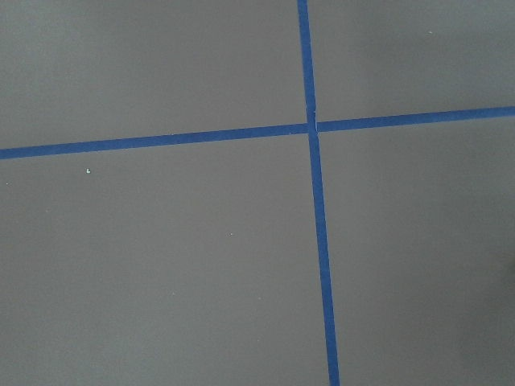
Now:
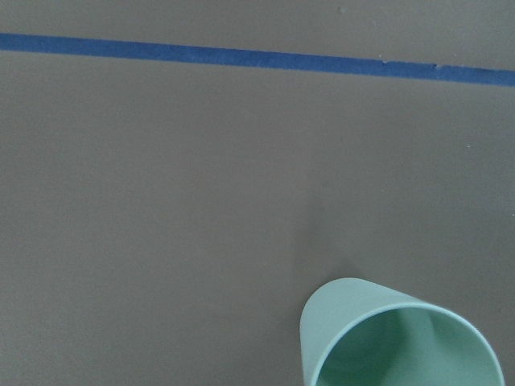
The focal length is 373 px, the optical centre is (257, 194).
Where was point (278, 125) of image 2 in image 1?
[489, 152]
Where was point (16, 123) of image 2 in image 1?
[337, 173]
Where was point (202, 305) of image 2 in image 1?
[459, 266]
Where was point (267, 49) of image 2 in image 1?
[477, 109]
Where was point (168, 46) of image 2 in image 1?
[418, 116]
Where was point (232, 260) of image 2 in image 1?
[474, 236]
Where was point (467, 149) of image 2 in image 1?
out of view
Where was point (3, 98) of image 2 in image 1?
[328, 160]
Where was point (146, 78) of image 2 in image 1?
[408, 136]
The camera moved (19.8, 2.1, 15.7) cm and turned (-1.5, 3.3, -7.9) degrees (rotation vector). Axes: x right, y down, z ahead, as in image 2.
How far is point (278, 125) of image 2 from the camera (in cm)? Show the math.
In image 1: (489, 152)
Lens distortion: small
With the camera's turn undone = (489, 152) rotated by (1.5, -3.3, 7.9) degrees = (465, 174)
Parallax in x = 465 − 278 = 187 px
Pixels from centre = 465 − 257 = 208 px
Depth = (focal length × move right − pixels from centre × move ahead) / parallax = (373 × 19.8 − 208 × 15.7) / 187 = (7385.4 − 3265.6) / 187 = 4119.8 / 187 = 22.0 cm
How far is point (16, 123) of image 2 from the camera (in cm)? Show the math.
In image 1: (337, 173)
Lens distortion: small
With the camera's turn undone = (337, 173) rotated by (1.5, -3.3, 7.9) degrees = (318, 173)
Parallax in x = 318 − 16 = 302 px
Pixels from centre = 318 − 257 = 61 px
Depth = (focal length × move right − pixels from centre × move ahead) / parallax = (373 × 19.8 − 61 × 15.7) / 302 = (7385.4 − 957.7) / 302 = 6427.7 / 302 = 21.3 cm
